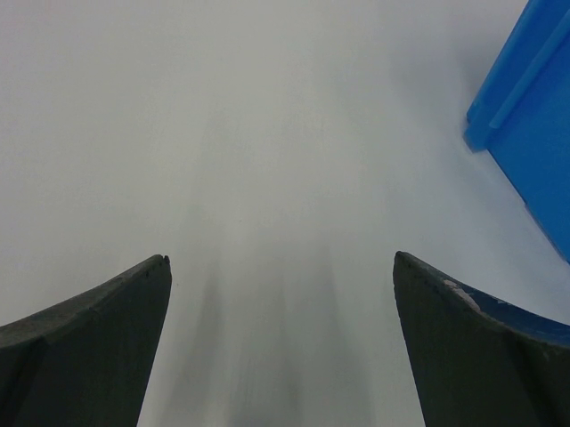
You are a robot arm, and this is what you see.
From the camera, how far is the spot at pixel (519,210) (centimeters)?
=> 23.0 cm
Please give distance of the spot at pixel (515,257) from the spot at pixel (282,134). I need it in centimeters.
=> 15.8 cm
At what distance from the camera does the spot at pixel (72,286) appear (centimeters)?
=> 20.4 cm
Which lies at the greater depth: the spot at pixel (117,82) or the spot at pixel (526,169)?
=> the spot at pixel (117,82)
What's the depth to the spot at pixel (77,244) (centimeters)?
=> 21.6 cm
Estimate how far from the lens the spot at pixel (282,134) is. I need it in centimeters.
=> 25.7 cm
Find the distance between the spot at pixel (515,257) and the camera. I need it in centimeters.
=> 21.5 cm
